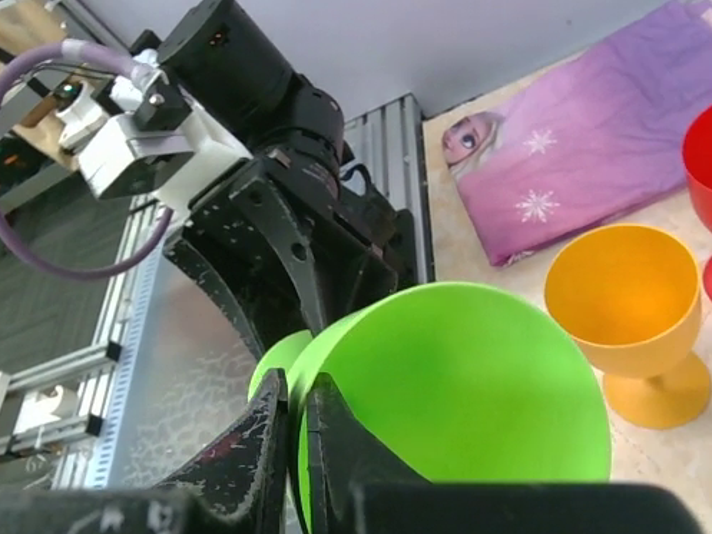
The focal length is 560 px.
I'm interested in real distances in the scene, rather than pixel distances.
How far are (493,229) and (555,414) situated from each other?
0.45 meters

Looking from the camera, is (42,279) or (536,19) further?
(42,279)

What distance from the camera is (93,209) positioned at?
3004mm

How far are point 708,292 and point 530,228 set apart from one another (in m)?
0.16

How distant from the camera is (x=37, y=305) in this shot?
9.095ft

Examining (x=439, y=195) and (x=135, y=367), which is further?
(x=135, y=367)

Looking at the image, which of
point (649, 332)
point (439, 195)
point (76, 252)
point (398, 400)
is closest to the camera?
point (398, 400)

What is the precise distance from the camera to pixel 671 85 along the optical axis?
56.8cm

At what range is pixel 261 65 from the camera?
1.031 ft

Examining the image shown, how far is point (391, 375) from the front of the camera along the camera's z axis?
176mm

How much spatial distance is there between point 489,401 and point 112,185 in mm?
174

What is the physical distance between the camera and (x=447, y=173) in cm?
68.8

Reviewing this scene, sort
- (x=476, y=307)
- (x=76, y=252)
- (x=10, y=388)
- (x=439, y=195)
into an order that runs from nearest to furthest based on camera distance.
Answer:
1. (x=476, y=307)
2. (x=439, y=195)
3. (x=10, y=388)
4. (x=76, y=252)

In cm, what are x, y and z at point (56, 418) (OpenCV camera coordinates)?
(-46.2, 23.4, 82.1)

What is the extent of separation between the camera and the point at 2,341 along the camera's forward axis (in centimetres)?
279.7

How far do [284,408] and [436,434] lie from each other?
8.0 centimetres

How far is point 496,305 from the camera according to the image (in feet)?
0.49

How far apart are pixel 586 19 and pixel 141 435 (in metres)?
0.78

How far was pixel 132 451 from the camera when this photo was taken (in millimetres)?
710

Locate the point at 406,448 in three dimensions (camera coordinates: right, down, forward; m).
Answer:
(0.016, 0.059, 0.179)

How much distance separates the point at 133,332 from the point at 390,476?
0.85 metres

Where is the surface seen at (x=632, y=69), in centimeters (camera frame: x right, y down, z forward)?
(28.2, -20.1, 60.1)

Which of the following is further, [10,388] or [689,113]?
[10,388]
